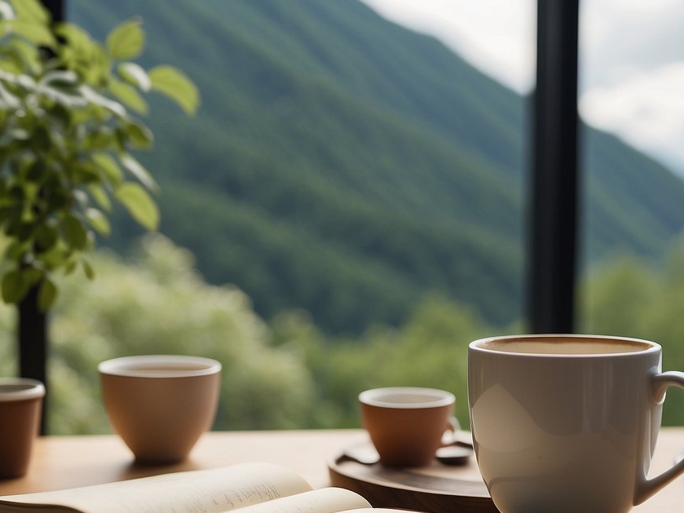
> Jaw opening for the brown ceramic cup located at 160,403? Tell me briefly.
Just about 7.1 cm.
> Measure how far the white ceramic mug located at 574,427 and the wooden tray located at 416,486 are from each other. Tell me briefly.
The distance is about 12.5 cm.
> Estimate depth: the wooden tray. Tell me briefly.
71.3 cm from the camera.
